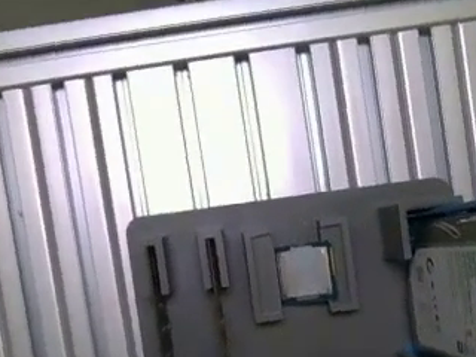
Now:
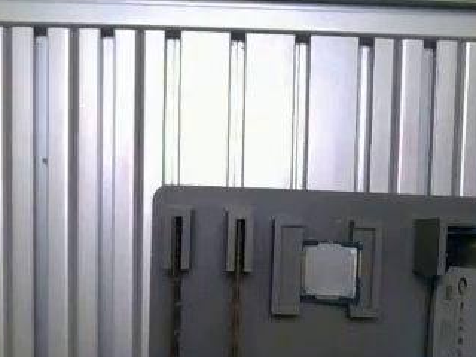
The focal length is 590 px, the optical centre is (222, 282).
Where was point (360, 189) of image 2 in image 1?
[322, 189]
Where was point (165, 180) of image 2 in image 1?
[136, 213]
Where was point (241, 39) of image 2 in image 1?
[184, 68]
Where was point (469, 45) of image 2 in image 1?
[401, 35]
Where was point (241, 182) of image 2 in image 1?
[207, 202]
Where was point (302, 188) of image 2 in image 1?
[266, 197]
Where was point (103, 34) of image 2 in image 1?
[54, 88]
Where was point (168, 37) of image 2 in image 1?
[116, 80]
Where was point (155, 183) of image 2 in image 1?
[126, 218]
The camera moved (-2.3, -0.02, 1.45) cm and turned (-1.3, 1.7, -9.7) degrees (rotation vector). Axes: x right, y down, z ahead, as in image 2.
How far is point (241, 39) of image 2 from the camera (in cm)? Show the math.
Match in image 1: (184, 68)
Lens distortion: small
With the camera's turn undone = (184, 68) rotated by (1.3, -1.7, 9.7) degrees = (204, 48)
Parallax in x = 204 - 241 = -37 px
Pixels from centre = 204 - 222 = -18 px
Depth = (focal length * move right - pixels from centre * move ahead) / parallax = (590 * (-2.3) - (-18) * 1.45) / (-37) = (-1357 - (-26.1)) / (-37) = -1330.9 / (-37) = 36.0 cm
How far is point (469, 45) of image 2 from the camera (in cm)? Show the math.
Match in image 1: (401, 35)
Lens distortion: small
With the camera's turn undone = (401, 35) rotated by (1.3, -1.7, 9.7) degrees = (424, 54)
Parallax in x = 424 - 469 = -45 px
Pixels from centre = 424 - 222 = 202 px
Depth = (focal length * move right - pixels from centre * move ahead) / parallax = (590 * (-2.3) - 202 * 1.45) / (-45) = (-1357 - 292.9) / (-45) = -1649.9 / (-45) = 36.7 cm
